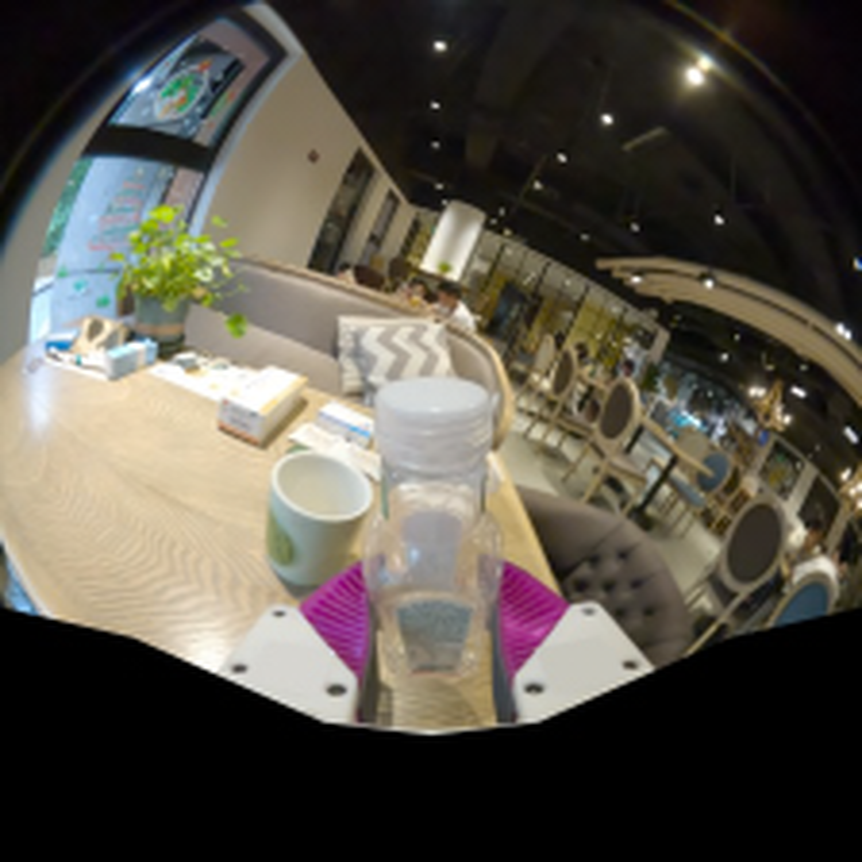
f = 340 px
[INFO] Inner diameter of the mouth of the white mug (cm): 7.9
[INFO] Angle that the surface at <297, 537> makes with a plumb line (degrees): 1
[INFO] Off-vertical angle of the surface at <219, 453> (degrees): 90
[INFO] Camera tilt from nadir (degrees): 68
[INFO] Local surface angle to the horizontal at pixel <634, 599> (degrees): 64
